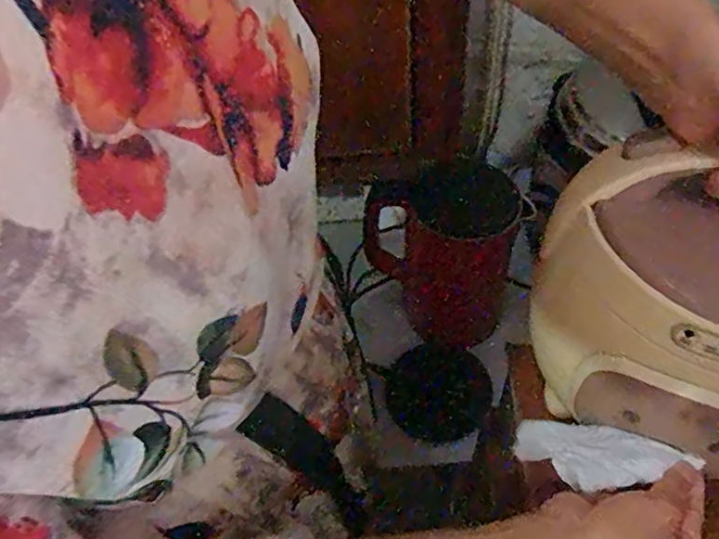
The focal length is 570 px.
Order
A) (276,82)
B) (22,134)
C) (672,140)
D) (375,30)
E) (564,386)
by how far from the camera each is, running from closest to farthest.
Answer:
1. (22,134)
2. (276,82)
3. (672,140)
4. (564,386)
5. (375,30)

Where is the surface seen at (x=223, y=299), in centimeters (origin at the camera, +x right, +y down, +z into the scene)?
(-5.2, 1.2, 22.9)

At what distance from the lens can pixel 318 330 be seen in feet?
1.47

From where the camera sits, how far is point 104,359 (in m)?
0.21

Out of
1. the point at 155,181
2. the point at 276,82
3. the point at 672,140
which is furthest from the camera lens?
the point at 672,140

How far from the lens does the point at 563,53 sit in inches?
33.57

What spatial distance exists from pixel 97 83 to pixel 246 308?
92 millimetres

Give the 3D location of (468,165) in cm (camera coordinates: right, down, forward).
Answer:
(15.0, -14.1, 78.1)

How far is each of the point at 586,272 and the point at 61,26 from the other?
306mm

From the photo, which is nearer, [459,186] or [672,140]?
[672,140]

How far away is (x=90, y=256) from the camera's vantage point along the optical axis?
0.664ft

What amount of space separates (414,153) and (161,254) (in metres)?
0.61

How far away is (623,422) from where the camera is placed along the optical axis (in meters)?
0.36

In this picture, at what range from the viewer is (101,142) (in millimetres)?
202

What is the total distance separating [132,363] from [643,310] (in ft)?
0.90

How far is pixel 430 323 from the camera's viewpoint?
767 millimetres

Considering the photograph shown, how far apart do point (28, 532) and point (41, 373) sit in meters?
0.06

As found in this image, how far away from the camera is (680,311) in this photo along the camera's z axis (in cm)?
31.0

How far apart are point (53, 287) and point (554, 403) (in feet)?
1.26

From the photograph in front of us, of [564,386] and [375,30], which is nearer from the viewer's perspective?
[564,386]

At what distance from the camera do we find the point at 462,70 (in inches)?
30.43

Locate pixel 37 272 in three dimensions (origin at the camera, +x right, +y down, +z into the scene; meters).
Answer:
(-0.095, 0.002, 0.184)

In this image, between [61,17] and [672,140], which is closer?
[61,17]
